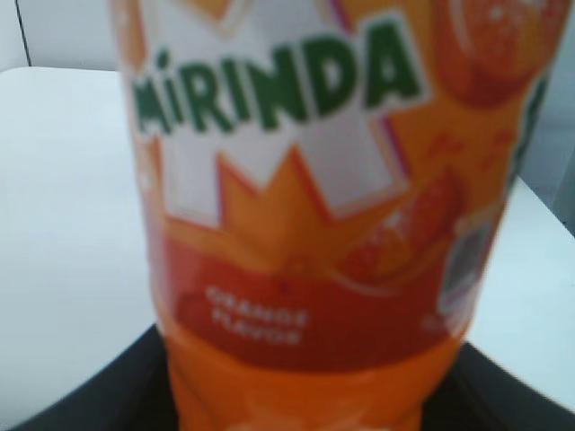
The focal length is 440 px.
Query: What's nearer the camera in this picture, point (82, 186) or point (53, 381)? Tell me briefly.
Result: In the depth comparison of point (82, 186) and point (53, 381), the closer one is point (53, 381).
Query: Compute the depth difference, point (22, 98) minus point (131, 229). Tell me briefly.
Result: The camera's distance to point (22, 98) is greater than its distance to point (131, 229) by 217 millimetres.
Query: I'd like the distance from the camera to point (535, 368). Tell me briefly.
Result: In camera coordinates, point (535, 368) has a depth of 224 millimetres.
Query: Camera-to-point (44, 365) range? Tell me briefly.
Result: Relative to the camera, point (44, 365) sits at a depth of 203 millimetres.
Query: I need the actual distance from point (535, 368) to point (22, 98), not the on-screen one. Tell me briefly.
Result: Taking depth into account, point (535, 368) and point (22, 98) are 565 millimetres apart.
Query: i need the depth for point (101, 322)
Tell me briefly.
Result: The camera sees point (101, 322) at a depth of 229 millimetres.
